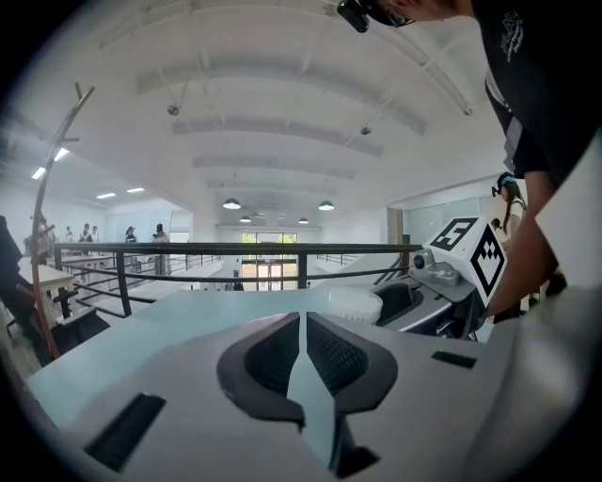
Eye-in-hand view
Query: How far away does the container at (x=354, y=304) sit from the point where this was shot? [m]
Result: about 0.125 meters
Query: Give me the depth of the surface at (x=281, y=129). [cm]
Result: about 295.2 centimeters
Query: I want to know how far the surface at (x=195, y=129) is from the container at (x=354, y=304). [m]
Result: about 4.596 meters
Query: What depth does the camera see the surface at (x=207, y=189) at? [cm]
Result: about 505.8 centimeters
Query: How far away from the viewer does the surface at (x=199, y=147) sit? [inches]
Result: about 123.9 inches
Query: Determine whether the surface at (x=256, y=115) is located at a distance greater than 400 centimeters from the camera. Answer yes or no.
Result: no
